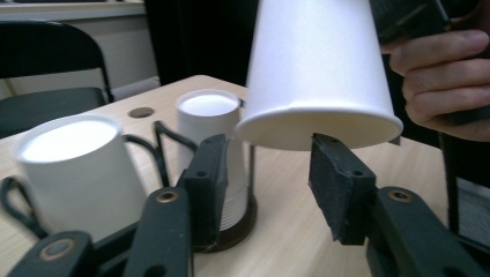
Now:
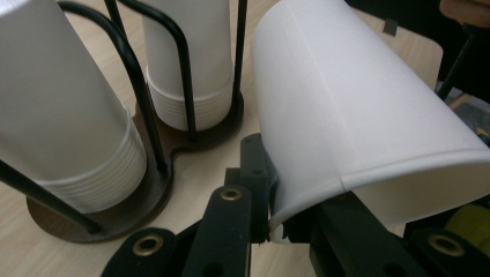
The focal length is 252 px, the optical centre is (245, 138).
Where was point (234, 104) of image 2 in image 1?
[248, 209]
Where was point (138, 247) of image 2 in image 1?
on the gripper
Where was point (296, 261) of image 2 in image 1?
out of view
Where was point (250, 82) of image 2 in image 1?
[265, 188]
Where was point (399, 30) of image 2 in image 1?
[403, 140]
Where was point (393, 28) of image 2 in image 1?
[397, 138]
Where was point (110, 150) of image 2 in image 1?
hidden
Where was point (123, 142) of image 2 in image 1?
hidden
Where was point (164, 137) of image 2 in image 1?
hidden
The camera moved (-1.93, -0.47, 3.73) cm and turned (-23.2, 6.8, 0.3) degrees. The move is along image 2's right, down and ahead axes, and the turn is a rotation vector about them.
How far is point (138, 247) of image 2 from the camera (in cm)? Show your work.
Match in image 1: it moves with the camera, so can't triangulate
Depth ~ 5.3 cm
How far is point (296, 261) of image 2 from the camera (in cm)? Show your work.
Match in image 1: out of view, so can't triangulate
Depth ~ 19.3 cm
